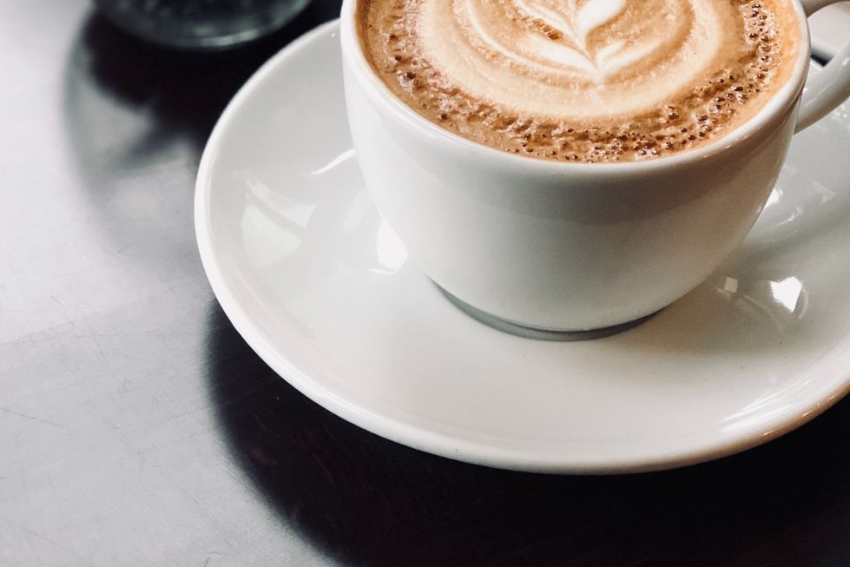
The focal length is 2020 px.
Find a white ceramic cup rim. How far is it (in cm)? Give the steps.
Location: (555, 165)
Edge pixels: (352, 62), (787, 115)
Apparent size = √((787 - 352)² + (115 - 62)²) = 438 px
Real size ≈ 9.0 cm
Depth = focal length · real size / apparent size = 2020 · 9.0 / 438 = 41.5 cm
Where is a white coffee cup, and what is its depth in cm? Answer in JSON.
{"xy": [589, 207], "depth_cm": 41.0}
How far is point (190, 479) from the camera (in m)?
0.430
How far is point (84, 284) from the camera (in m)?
0.475
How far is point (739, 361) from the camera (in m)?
0.436
